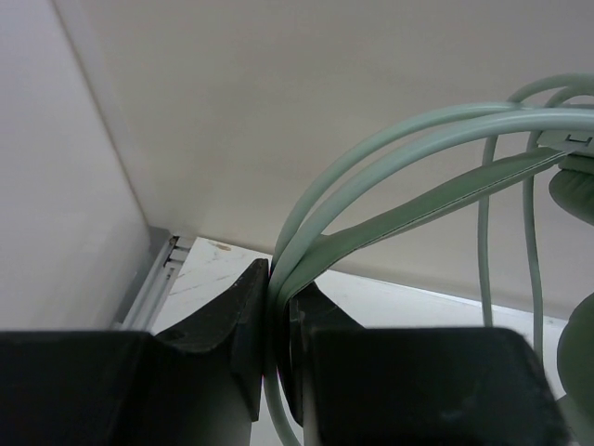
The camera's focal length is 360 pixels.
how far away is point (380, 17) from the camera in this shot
Close to 34 cm.
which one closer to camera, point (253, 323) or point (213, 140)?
Point (253, 323) is nearer the lens.
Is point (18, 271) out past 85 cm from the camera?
no
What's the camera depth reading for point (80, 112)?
About 48 cm from the camera.
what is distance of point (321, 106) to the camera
Point (321, 106) sits about 43 cm away.
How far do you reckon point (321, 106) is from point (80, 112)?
About 33 cm, straight-line.
